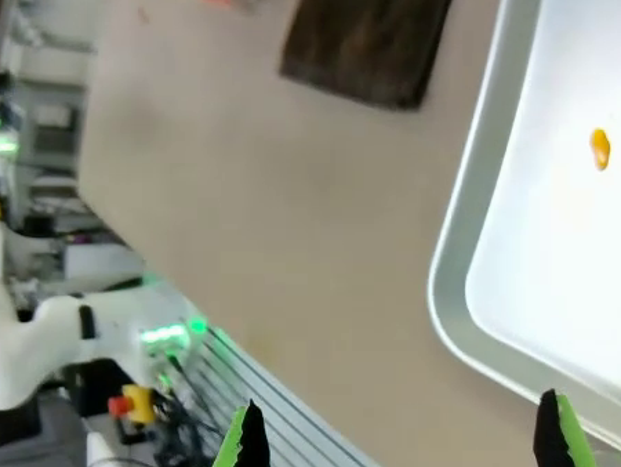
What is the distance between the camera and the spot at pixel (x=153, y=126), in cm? 63.9 cm
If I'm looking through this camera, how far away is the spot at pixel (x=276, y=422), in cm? 66.7 cm
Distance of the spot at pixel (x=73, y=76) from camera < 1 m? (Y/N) N
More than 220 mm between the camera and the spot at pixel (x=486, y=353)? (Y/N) Y
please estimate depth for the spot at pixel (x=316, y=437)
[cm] 60.8 cm
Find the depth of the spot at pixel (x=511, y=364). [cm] 28.6 cm
